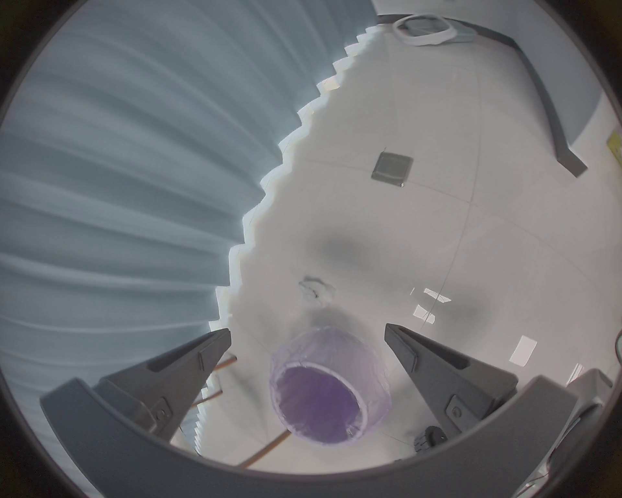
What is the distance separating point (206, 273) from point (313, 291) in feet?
1.583

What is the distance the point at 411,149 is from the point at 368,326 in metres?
0.606

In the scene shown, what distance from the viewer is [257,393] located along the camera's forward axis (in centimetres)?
62.6

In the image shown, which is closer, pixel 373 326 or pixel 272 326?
pixel 373 326

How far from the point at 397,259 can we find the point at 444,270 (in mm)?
142

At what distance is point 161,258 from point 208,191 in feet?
0.999

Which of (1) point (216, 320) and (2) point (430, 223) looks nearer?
(2) point (430, 223)

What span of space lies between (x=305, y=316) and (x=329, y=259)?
0.223 meters

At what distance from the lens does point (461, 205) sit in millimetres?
383

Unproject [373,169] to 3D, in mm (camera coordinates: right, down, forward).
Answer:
(222, -277, 530)

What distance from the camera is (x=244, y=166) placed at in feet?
2.015

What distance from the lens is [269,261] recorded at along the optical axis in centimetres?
69.1

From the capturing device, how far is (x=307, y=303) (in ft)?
1.902

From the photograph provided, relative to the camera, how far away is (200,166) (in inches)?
17.70

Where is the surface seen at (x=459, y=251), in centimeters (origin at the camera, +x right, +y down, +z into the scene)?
(42.3, 0.5, 37.6)

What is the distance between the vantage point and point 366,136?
0.558m

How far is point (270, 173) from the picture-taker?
0.748 meters

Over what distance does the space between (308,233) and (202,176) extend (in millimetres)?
431

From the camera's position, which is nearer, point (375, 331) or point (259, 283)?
point (375, 331)

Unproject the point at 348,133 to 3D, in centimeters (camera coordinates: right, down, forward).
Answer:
(15.9, -47.4, 59.6)

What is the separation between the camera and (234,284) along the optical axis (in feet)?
2.560

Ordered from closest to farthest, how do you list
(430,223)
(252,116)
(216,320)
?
(430,223) → (252,116) → (216,320)

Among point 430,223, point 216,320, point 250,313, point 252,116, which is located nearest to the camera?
point 430,223
